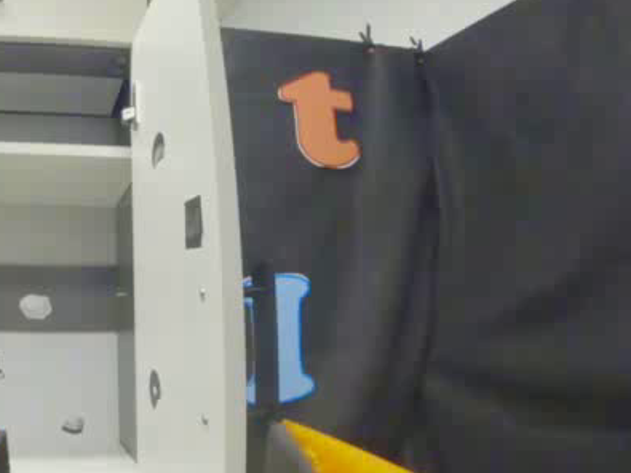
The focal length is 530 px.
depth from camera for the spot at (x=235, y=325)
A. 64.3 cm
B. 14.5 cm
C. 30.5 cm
C
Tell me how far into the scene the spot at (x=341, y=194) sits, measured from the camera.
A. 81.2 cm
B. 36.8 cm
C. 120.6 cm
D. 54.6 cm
C
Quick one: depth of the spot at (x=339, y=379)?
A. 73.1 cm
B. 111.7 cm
B
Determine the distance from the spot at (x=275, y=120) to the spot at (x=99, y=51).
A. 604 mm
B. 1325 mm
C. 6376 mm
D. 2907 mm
A
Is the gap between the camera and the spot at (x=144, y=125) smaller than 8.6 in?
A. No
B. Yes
A
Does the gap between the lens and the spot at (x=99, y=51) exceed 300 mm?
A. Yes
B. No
A
